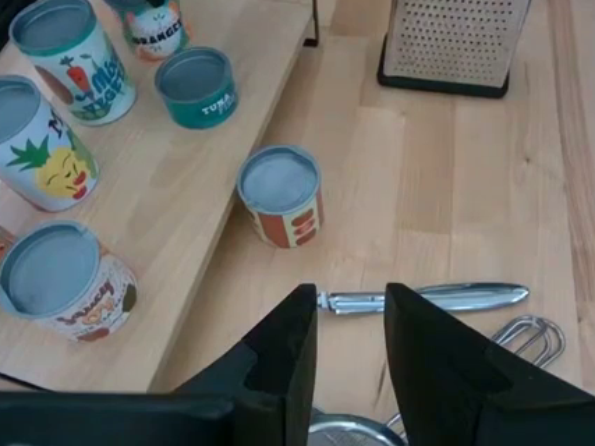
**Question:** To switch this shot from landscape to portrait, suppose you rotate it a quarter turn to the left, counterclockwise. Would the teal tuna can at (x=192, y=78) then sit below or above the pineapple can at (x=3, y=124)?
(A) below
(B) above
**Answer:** B

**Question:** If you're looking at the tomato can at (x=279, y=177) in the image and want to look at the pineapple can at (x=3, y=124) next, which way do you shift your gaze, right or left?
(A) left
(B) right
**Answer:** A

